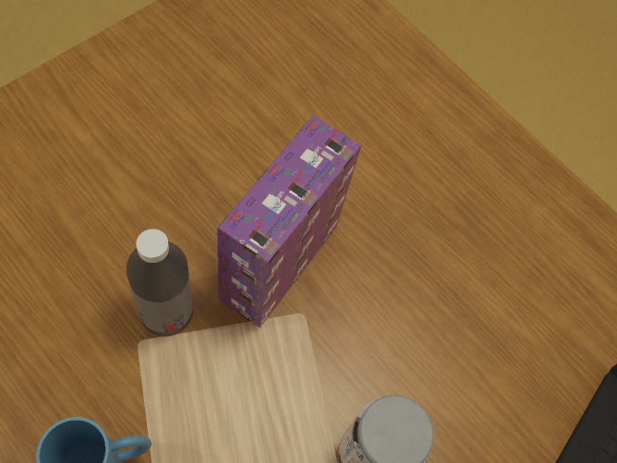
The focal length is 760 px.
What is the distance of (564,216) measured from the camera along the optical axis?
3.341 ft

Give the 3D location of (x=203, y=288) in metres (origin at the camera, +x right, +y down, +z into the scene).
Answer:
(-0.127, 0.070, 0.924)

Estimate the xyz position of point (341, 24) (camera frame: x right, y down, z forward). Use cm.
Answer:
(4.8, -30.5, 112.0)

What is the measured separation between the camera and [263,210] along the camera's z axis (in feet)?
2.46

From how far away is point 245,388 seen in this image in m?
0.88

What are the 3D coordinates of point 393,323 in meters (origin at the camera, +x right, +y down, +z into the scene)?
(0.104, 0.113, 0.929)

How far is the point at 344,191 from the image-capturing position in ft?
2.86

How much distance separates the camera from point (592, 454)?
872 millimetres

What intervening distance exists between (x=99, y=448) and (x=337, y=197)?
37.8cm

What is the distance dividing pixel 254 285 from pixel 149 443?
0.629ft

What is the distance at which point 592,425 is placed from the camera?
887 mm

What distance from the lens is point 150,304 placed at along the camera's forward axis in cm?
79.6

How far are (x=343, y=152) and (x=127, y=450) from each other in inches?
15.31

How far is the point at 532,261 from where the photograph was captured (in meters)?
0.98

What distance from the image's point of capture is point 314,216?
0.80 metres

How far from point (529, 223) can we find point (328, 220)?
0.30 meters

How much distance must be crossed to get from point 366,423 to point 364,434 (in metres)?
0.01
